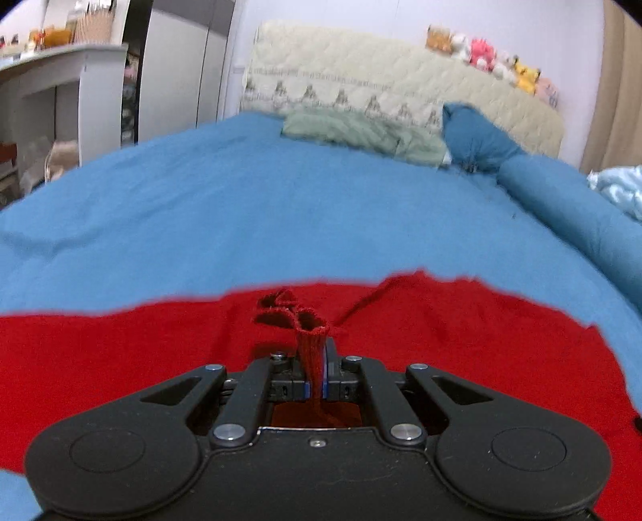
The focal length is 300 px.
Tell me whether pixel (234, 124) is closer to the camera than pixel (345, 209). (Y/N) N
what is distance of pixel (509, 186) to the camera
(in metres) 0.901 m from the camera.
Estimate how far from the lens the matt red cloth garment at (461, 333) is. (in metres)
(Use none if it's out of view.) Roughly 0.241 m from the viewpoint.
